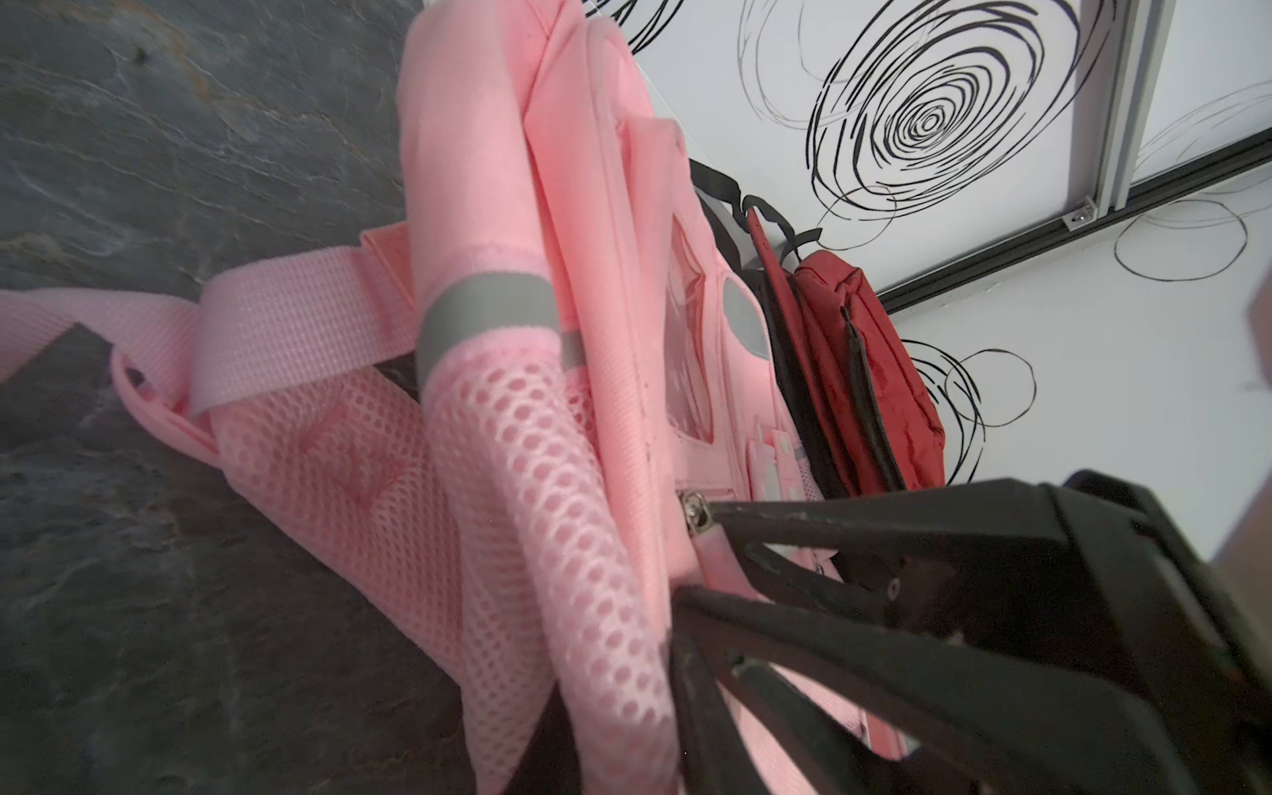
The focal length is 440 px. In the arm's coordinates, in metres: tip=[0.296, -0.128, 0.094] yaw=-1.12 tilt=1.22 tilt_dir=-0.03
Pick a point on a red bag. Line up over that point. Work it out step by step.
Red bag: at (868, 393)
Where the gripper would land: (418, 659)
Offset right in the picture ≈ 0.276 m
Offset up in the picture ≈ 0.178 m
Picture right, in the arm's axes = (cos(yaw), sin(yaw)) = (cos(-1.12), sin(-1.12)) = (0.436, -0.900)
Picture up, in the arm's axes = (-sin(yaw), cos(yaw)) = (0.900, 0.436)
Move = offset right × picture right + offset up × picture up = 0.276 × (0.436, -0.900) + 0.178 × (0.900, 0.436) = (0.281, -0.171) m
Target = tip + move = (0.296, -0.128) + (0.281, -0.171) = (0.577, -0.299) m
Distance to move = √(0.281² + (-0.171)²) = 0.329 m
Lined up before moving (within 0.02 m)? 0.329 ≥ 0.02, so no
